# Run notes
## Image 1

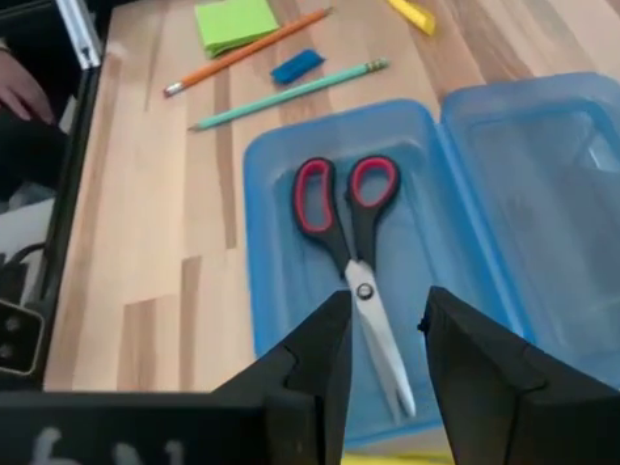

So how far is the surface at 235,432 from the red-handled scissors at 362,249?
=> approximately 0.252 m
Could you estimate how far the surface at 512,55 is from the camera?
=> approximately 0.353 m
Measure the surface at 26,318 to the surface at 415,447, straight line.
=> approximately 0.266 m
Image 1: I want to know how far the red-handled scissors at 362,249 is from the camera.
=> approximately 0.283 m
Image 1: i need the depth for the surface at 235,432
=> approximately 0.035 m
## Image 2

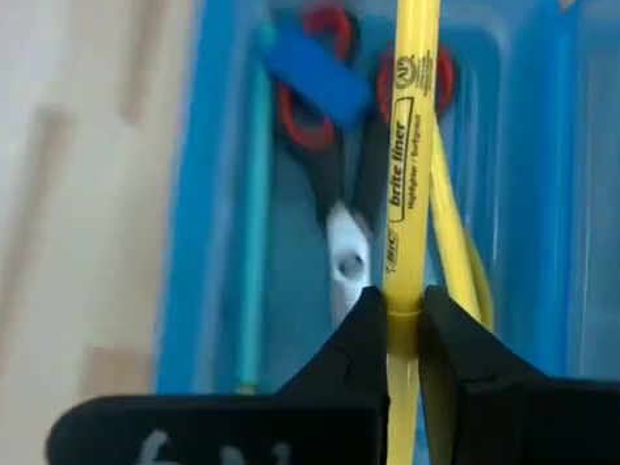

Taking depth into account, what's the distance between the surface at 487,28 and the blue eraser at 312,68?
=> approximately 0.089 m
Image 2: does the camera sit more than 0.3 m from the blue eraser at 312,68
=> no
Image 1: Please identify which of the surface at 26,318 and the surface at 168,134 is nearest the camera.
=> the surface at 26,318
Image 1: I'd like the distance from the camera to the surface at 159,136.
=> approximately 0.404 m
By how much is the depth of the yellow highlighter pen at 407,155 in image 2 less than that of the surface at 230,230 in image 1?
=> 0.240 m
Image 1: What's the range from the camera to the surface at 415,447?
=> approximately 0.225 m
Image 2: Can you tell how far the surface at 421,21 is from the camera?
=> approximately 0.088 m
